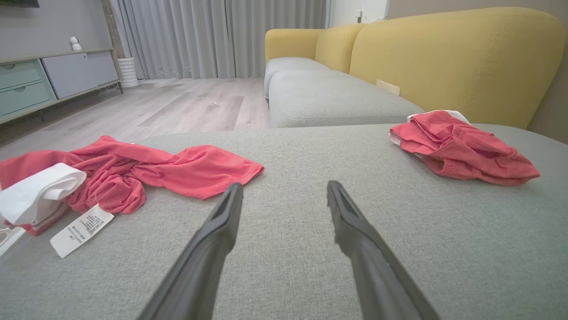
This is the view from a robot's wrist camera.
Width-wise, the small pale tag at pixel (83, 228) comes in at 2.5 cm.
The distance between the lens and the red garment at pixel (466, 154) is 28.7 cm.
